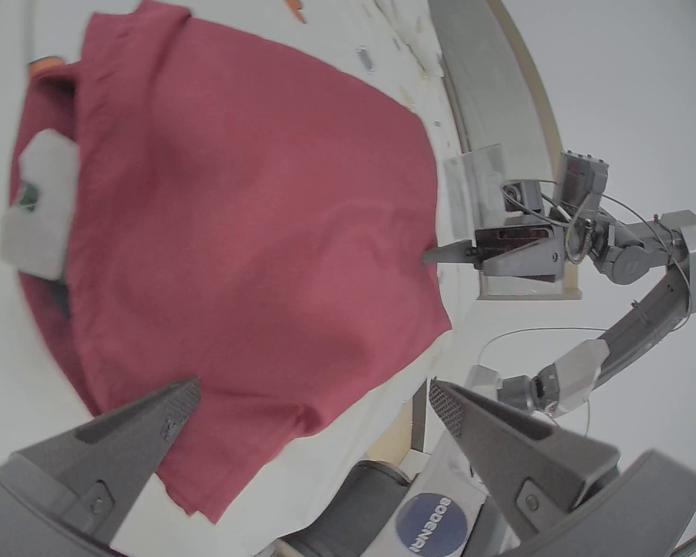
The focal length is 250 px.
Input: The surface at (505, 102) closer than 70 inches to the lens?
Output: yes
Input: The surface at (119, 435) is how far from the camera, in inches?
Output: 1.5 inches
Input: How far are the surface at (362, 413) and the surface at (451, 143) from each other, in inches?
Output: 32.7 inches
Input: what is distance of the surface at (451, 143) to the camera
(in inches)
Output: 28.8 inches
Input: The surface at (492, 271) is how far from the camera, in inches?
Output: 6.3 inches
Input: Guess how far the surface at (411, 101) is from the lens. (in inches)
Output: 16.9 inches
Input: which is deeper the surface at (362, 413) or the surface at (282, 469)
Output: the surface at (362, 413)
